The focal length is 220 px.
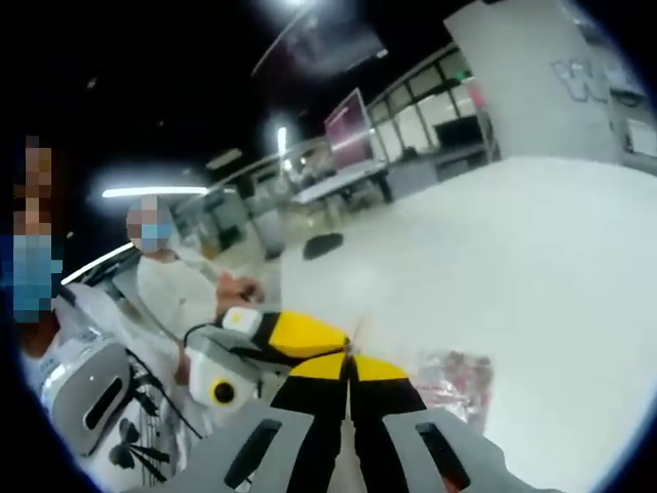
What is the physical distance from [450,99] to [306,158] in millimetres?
3158

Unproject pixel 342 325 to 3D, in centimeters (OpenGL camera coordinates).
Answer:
(0.1, -8.6, -25.4)

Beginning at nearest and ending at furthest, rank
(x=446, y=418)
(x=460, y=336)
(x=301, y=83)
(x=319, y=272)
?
(x=446, y=418) < (x=460, y=336) < (x=319, y=272) < (x=301, y=83)

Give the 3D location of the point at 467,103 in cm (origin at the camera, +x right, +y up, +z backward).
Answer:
(213.2, 255.6, -255.5)

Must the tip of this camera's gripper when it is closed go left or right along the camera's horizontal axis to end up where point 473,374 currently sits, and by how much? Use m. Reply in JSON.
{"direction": "right", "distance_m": 0.093}

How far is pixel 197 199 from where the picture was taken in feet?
11.566

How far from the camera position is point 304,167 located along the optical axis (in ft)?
14.286

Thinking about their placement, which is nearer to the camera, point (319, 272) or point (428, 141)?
point (319, 272)

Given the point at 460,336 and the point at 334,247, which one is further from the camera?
the point at 334,247

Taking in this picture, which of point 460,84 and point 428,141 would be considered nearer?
point 460,84

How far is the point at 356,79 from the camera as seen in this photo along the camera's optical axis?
1.632 ft

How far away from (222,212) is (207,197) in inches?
17.56

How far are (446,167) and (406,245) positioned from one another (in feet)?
6.937

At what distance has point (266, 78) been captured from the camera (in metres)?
0.649

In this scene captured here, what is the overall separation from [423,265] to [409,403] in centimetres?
26.0

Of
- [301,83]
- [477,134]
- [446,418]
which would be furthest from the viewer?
[477,134]

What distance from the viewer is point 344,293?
31.7cm

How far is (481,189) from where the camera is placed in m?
0.494

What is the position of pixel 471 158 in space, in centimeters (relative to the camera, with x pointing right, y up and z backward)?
(152.7, 112.0, -204.5)

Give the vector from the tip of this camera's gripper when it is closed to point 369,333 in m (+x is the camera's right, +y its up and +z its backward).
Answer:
(0.018, -0.030, -0.096)

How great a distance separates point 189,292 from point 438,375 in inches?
27.92

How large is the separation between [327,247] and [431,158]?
82.65 inches

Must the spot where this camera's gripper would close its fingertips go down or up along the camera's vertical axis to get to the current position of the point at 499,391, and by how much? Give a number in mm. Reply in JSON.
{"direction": "down", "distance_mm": 45}

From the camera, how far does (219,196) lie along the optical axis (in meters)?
3.686

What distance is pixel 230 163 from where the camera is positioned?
3.783 meters

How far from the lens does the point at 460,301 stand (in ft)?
0.679

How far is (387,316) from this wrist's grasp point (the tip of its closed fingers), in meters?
0.118
